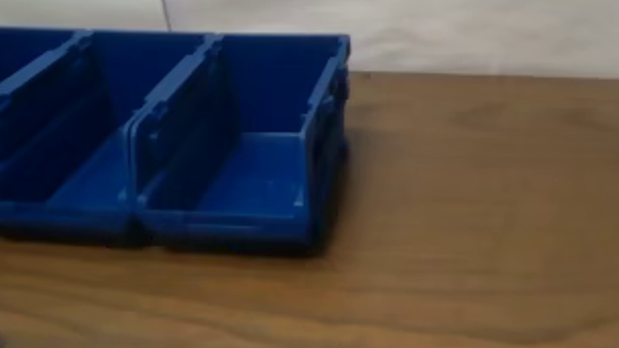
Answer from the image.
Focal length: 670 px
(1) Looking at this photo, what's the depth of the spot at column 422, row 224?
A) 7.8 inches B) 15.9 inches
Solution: B) 15.9 inches
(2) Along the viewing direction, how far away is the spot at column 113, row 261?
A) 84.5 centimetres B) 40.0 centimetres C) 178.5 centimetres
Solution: B) 40.0 centimetres
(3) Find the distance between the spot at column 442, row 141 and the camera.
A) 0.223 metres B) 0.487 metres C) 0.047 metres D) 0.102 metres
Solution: B) 0.487 metres
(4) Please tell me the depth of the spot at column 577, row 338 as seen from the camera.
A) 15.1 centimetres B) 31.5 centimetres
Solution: B) 31.5 centimetres
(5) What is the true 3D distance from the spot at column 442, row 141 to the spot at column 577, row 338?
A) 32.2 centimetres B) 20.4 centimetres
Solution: B) 20.4 centimetres
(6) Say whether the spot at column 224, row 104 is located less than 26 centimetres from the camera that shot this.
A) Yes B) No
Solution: B) No
